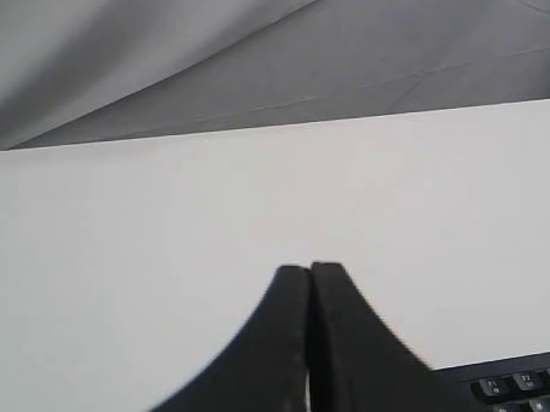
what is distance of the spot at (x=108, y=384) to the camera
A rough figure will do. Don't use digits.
thirty-six centimetres
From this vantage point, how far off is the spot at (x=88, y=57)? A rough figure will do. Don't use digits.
ninety-five centimetres
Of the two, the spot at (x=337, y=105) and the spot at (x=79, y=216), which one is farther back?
the spot at (x=337, y=105)
